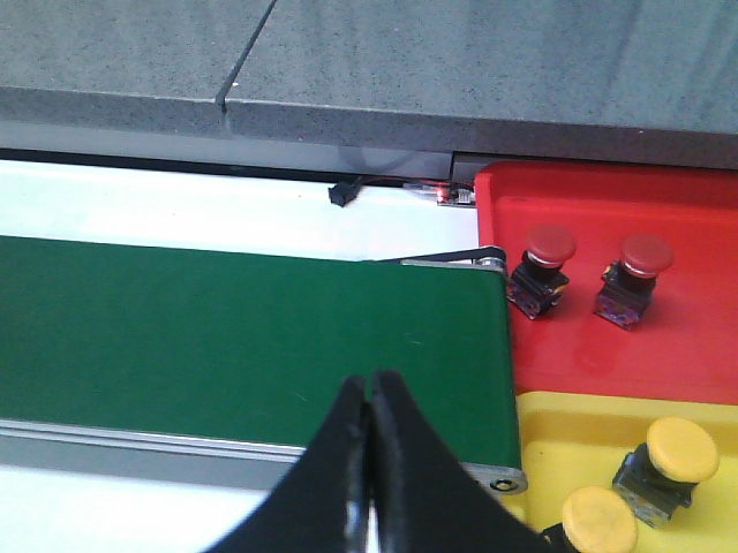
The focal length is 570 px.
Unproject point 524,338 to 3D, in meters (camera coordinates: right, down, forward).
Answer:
(0.128, 0.060, 0.459)

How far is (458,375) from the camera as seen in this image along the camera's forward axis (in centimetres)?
36.1

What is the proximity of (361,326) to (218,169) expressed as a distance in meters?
0.310

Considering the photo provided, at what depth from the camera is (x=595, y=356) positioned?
17.58 inches

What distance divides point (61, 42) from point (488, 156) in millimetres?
463

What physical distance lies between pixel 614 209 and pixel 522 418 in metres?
0.273

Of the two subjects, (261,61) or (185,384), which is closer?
(185,384)

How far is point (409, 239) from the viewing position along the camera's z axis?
0.542 m

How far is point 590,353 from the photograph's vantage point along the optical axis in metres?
0.449

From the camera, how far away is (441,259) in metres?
0.436

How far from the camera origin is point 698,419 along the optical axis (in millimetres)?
379

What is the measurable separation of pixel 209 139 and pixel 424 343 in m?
0.342

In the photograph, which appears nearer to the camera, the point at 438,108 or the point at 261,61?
the point at 438,108

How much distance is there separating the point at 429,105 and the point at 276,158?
0.172 m

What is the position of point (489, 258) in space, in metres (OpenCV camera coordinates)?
(0.093, -0.003, 0.426)

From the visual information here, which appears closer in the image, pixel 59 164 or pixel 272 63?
pixel 272 63

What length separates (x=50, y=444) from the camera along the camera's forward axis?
35.6 cm

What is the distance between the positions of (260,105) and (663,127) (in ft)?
1.181

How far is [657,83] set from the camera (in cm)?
55.1

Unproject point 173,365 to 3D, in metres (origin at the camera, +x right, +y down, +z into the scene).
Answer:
(-0.123, 0.066, 0.366)

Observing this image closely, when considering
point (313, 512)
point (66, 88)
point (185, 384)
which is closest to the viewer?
point (313, 512)

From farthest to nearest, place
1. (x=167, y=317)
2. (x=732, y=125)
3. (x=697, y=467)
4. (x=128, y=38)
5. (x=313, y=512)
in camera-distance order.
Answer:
1. (x=128, y=38)
2. (x=732, y=125)
3. (x=167, y=317)
4. (x=697, y=467)
5. (x=313, y=512)

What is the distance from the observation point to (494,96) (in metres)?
0.535
